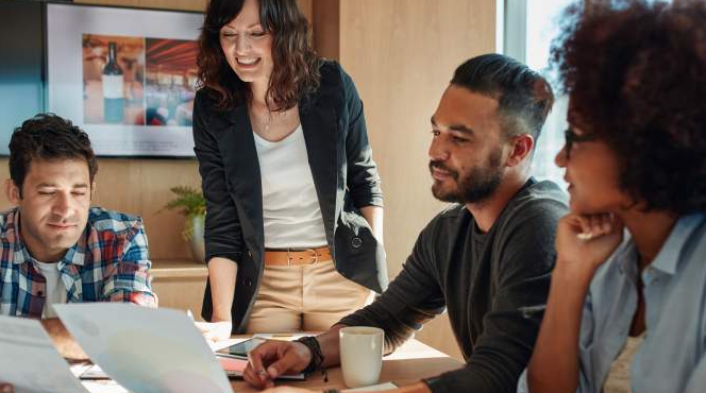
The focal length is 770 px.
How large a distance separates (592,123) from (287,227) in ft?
3.76

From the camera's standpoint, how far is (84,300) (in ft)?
6.09

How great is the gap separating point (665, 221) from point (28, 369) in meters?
0.96

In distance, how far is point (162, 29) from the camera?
3.86m

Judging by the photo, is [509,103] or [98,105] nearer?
[509,103]

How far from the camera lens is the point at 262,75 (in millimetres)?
2047

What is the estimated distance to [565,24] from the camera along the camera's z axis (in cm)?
113

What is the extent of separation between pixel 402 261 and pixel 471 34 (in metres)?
1.13

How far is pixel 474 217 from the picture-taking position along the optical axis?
5.25 feet

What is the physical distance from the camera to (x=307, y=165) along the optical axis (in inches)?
82.1

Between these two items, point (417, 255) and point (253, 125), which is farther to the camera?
point (253, 125)

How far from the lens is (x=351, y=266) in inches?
81.8

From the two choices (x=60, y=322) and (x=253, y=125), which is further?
(x=253, y=125)

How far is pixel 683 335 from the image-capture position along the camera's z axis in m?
1.03

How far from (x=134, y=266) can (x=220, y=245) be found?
0.87 ft

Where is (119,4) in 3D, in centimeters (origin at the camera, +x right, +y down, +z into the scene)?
(-116, -95, 383)

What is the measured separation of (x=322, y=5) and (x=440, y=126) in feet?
8.18

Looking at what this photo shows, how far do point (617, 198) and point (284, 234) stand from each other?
1126 millimetres

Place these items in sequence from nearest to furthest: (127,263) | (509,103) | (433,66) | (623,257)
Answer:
1. (623,257)
2. (509,103)
3. (127,263)
4. (433,66)

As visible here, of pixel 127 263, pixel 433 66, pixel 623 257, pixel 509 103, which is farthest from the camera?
pixel 433 66

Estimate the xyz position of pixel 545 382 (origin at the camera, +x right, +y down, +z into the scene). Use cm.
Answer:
(30, 29, 121)

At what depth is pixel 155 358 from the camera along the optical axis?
102 cm

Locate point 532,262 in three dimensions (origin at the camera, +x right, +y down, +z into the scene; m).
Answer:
(0.31, 0.12, 1.34)
